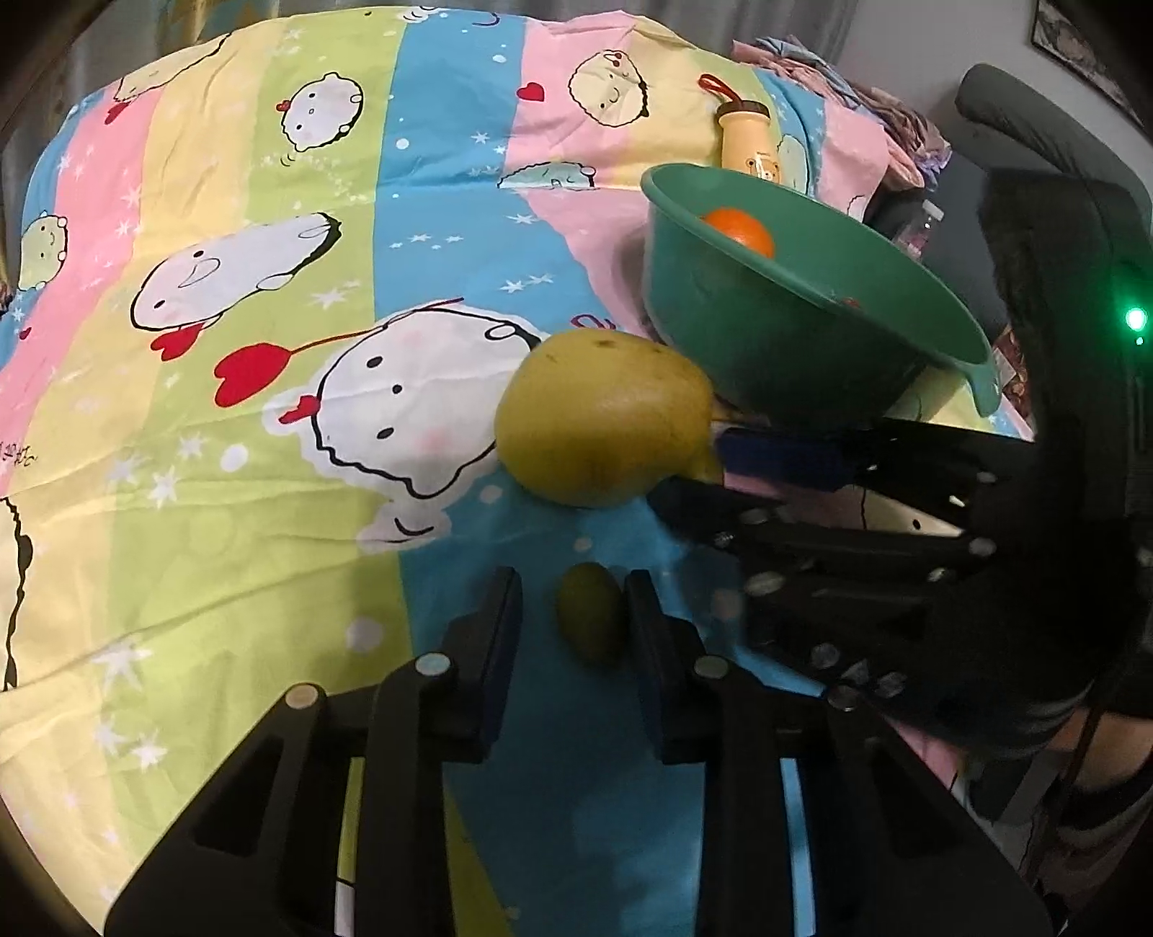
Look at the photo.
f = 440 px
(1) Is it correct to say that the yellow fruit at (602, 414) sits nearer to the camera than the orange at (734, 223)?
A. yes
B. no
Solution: A. yes
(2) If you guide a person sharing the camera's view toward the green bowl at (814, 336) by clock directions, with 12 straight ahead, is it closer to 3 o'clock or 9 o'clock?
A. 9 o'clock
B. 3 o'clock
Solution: B. 3 o'clock
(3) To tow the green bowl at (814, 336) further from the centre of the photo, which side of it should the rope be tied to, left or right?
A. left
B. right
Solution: B. right
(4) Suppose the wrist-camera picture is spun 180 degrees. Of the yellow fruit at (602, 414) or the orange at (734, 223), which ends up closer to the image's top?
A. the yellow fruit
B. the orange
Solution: A. the yellow fruit
